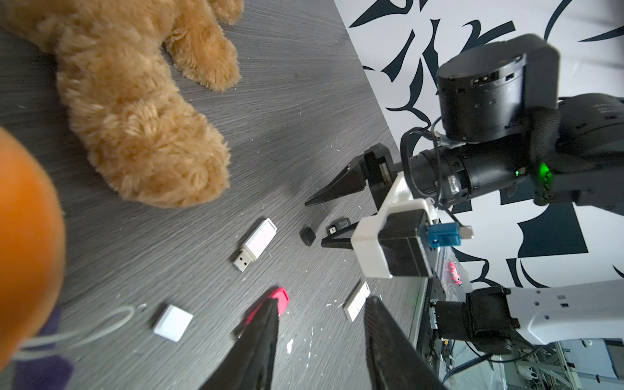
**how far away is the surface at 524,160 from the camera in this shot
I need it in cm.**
The depth of the surface at 524,160 is 18.5 centimetres.

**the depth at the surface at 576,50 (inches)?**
From where the picture was taken, the surface at 576,50 is about 16.9 inches away.

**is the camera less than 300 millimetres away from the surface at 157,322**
yes

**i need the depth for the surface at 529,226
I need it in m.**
From the viewpoint of this photo, the surface at 529,226 is 0.575 metres away.

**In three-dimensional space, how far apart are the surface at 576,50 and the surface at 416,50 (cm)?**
The vector from the surface at 576,50 to the surface at 416,50 has a length of 29.9 centimetres.

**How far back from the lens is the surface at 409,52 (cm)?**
From the lens, the surface at 409,52 is about 57.3 centimetres away.

